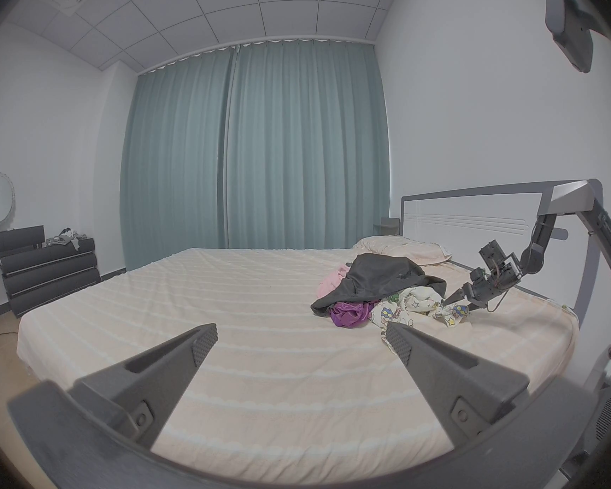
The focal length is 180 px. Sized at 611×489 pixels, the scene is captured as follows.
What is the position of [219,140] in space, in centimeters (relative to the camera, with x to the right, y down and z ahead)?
(-89.9, -107.9, 162.9)

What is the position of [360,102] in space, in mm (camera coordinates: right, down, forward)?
(610, -1532, 1616)

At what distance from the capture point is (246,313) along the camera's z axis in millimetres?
539

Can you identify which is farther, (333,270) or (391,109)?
(391,109)

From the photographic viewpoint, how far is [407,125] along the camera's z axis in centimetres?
131.3

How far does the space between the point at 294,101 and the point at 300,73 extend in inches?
15.47

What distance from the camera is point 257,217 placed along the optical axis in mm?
1775

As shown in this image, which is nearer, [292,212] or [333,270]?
[333,270]

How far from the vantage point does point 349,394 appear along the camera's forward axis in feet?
0.88

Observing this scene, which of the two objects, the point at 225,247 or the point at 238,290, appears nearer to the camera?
the point at 238,290

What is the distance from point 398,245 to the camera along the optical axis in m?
1.12

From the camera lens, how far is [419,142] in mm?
1187

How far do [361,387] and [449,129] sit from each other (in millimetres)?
1389

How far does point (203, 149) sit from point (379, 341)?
214.9 cm

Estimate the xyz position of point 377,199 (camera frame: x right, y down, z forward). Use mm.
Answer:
(777, -479, 1864)

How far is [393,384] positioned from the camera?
277mm

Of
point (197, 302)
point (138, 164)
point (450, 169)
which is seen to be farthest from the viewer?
point (138, 164)

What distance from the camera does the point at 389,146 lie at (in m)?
1.69

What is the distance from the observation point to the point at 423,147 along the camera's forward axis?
1151mm

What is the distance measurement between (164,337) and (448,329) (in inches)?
29.76

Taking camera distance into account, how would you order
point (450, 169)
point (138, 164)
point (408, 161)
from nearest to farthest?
point (450, 169), point (408, 161), point (138, 164)

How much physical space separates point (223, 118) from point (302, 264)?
1771mm

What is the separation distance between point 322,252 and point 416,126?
1305mm
